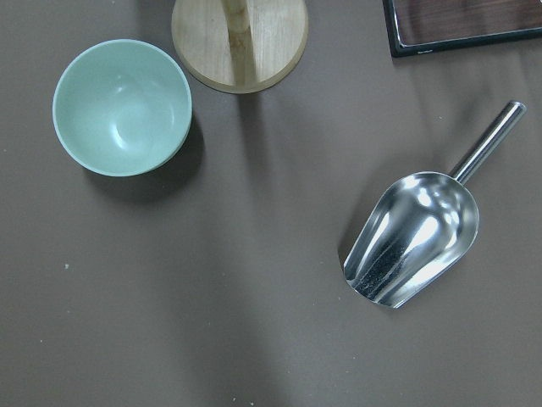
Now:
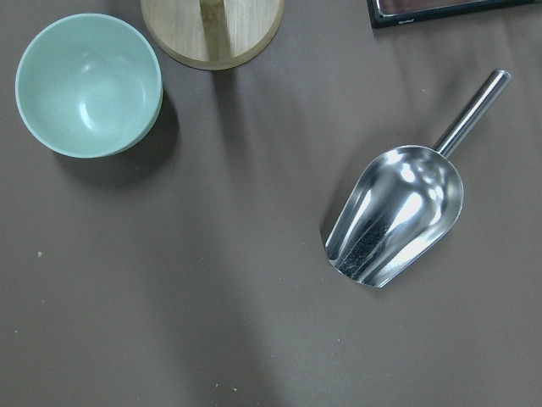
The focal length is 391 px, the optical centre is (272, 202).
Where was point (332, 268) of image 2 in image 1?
[349, 287]
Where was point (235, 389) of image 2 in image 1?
[251, 403]
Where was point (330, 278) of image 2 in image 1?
[347, 297]
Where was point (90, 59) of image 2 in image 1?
[123, 82]
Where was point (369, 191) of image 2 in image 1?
[387, 214]
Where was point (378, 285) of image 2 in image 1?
[394, 305]
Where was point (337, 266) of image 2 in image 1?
[354, 286]
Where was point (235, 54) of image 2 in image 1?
[260, 79]
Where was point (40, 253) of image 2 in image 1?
[67, 266]
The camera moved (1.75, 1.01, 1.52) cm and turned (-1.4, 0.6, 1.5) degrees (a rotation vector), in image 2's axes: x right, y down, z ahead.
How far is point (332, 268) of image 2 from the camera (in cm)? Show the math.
Same point in image 1: (349, 287)
Lens distortion: small
With the camera's turn undone = (349, 287) rotated by (1.4, -0.6, -1.5) degrees = (346, 275)
Disparity in x = 346 − 332 = 14 px
Pixels from centre = 346 − 272 = 74 px
Depth = (focal length × move right − pixels from centre × move ahead) / disparity = (391 × 1.75 − 74 × 1.52) / 14 = (684.25 − 112.48) / 14 = 571.77 / 14 = 40.8 cm
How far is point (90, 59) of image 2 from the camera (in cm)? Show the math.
Same point in image 1: (123, 82)
Lens distortion: small
With the camera's turn undone = (123, 82) rotated by (1.4, -0.6, -1.5) degrees = (114, 75)
Disparity in x = 114 − 90 = 24 px
Pixels from centre = 114 − 272 = -158 px
Depth = (focal length × move right − pixels from centre × move ahead) / disparity = (391 × 1.75 − (-158) × 1.52) / 24 = (684.25 − (-240.16)) / 24 = 924.41 / 24 = 38.5 cm
